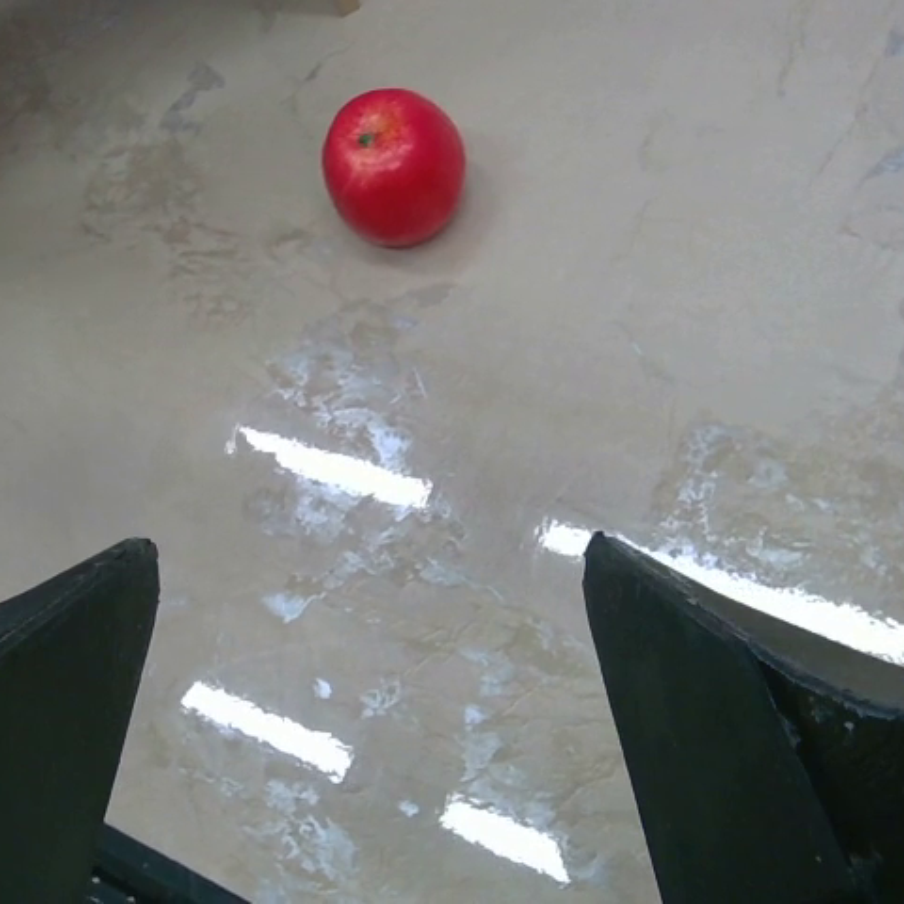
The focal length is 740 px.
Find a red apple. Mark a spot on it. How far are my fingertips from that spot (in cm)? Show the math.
Where the fingertips would meet: at (367, 552), depth ≈ 14.9 cm
Red apple: at (394, 149), depth ≈ 36.9 cm
Ahead = object depth − fingertip depth = 36.9 − 14.9 = 22.0 cm
Right of the fingertips ≈ 1.1 cm
Down from the fingertips ≈ -17.5 cm
Distance = √(ahead² + right² + down²) = √(22.0² + 1.1² + (-17.5)²) = 28.1 cm
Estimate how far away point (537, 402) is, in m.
0.387
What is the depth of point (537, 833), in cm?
33.5
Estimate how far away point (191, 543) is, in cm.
42.0
